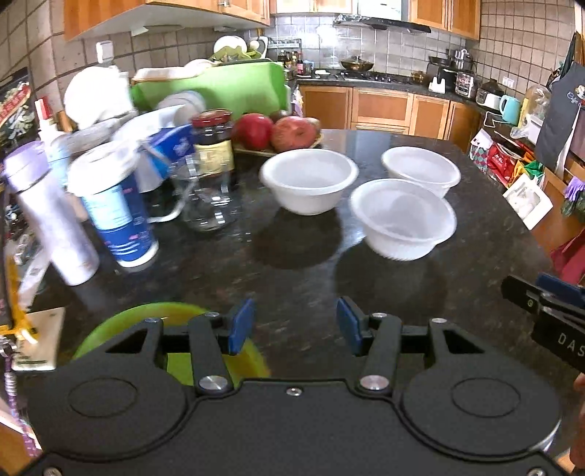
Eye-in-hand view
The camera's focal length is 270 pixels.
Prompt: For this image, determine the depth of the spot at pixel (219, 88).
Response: 574 mm

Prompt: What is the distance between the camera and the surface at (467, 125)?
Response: 2259 mm

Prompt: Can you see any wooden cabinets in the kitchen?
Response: Yes, there are wooden cabinets at the back of the kitchen.

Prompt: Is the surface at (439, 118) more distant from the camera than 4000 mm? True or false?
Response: false

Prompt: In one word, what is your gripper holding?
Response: Nothing

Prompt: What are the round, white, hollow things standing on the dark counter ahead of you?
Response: White bowls

